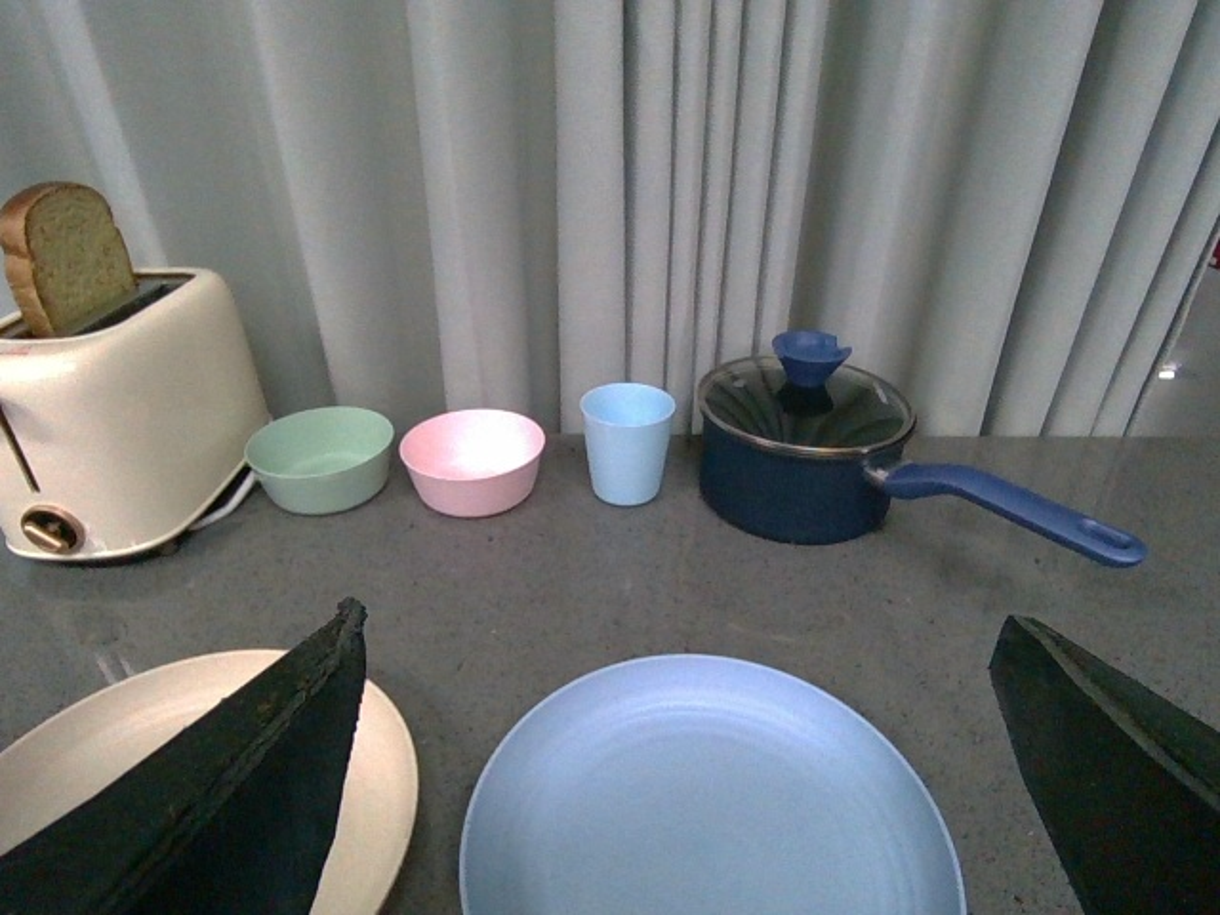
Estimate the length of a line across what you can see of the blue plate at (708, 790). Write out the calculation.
True span ≈ 21.7 cm
Opposite edges: (477, 784), (923, 784)
Apparent span = 923 − 477 = 446 px
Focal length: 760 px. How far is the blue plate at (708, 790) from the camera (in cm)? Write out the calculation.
Distance from the camera = focal length × true span / apparent span = 760 × 21.7 / 446 = 37.0 cm
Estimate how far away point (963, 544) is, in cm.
57.9
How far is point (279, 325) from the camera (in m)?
0.701
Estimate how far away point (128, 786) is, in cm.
6.7
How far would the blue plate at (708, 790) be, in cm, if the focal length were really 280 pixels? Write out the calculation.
Distance from the camera = focal length × true span / apparent span = 280 × 21.7 / 446 = 13.6 cm
